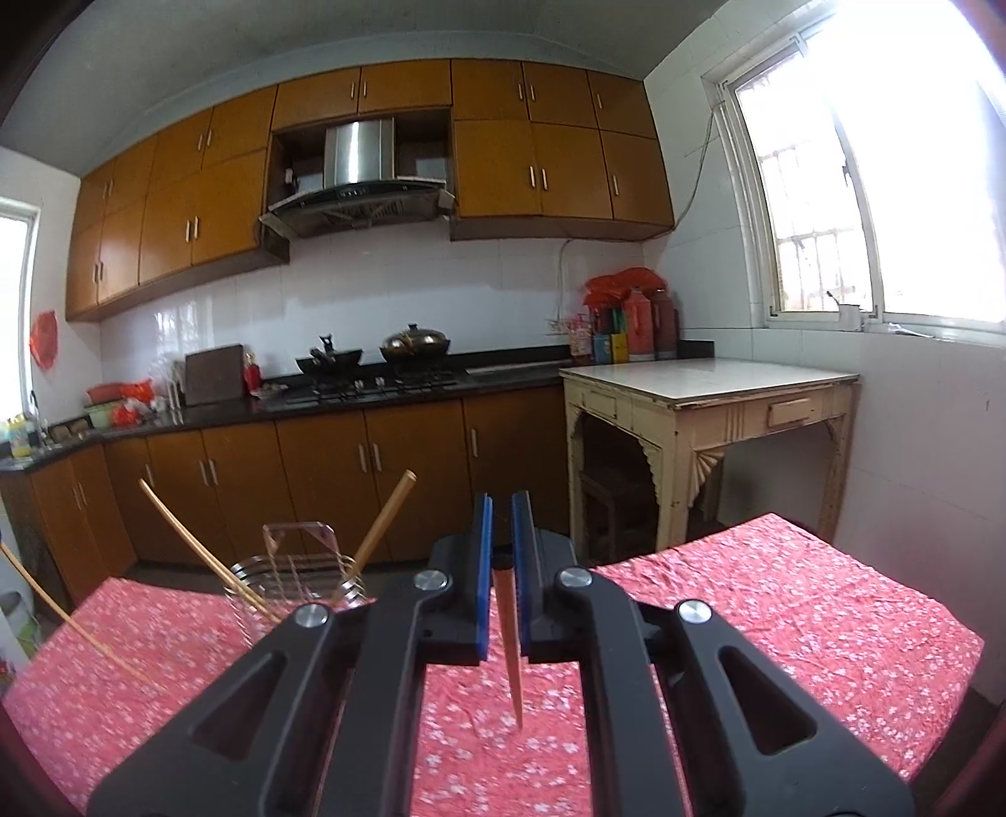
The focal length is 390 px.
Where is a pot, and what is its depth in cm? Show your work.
Position in the image: (410, 344)
Opposite edges: (381, 345), (447, 338)
Apparent size = √((447 - 381)² + (345 - 338)²) = 66 px
Actual size ≈ 28.4 cm
Depth = focal length × actual size / apparent size = 390 × 28.4 / 66 = 167.8 cm
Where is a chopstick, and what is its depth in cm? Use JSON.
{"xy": [190, 540], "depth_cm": 25.5}
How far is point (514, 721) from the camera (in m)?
0.26
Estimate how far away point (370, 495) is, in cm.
141.9
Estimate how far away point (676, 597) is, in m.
0.40
